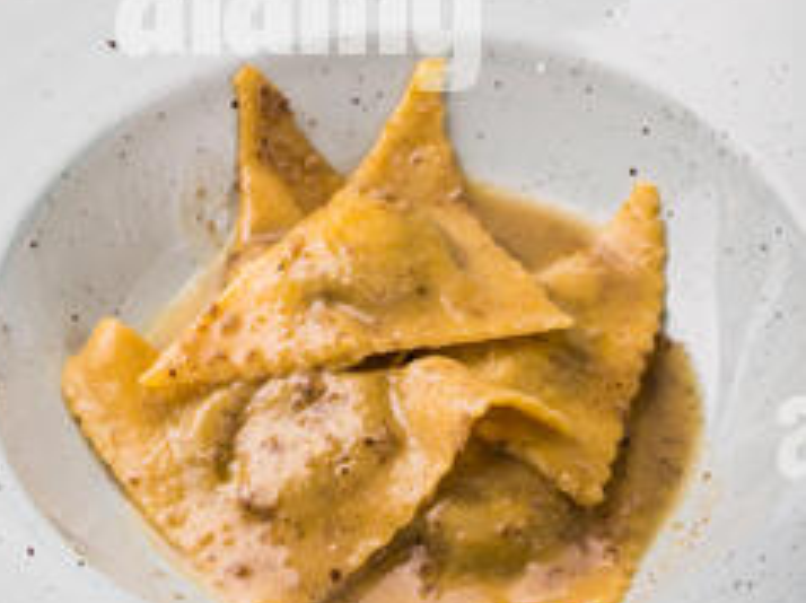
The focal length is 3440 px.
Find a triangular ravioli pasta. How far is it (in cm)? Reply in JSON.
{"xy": [367, 272], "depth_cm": 67.1}
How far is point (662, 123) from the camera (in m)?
0.707
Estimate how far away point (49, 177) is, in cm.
69.5
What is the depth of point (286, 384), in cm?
66.3
